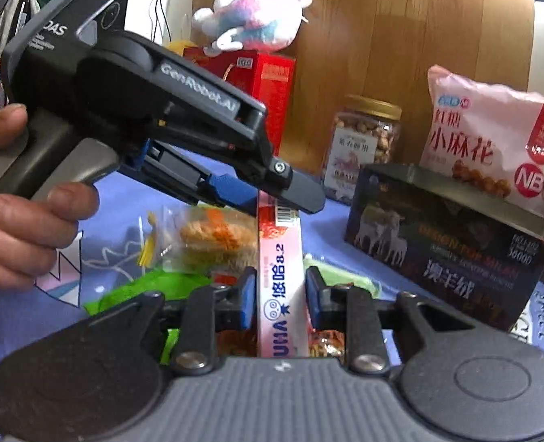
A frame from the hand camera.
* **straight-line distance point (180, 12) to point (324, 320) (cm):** 84
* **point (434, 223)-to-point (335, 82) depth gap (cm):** 23
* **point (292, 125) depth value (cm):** 53
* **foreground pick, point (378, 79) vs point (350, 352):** point (350, 352)
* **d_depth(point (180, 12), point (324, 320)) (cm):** 54
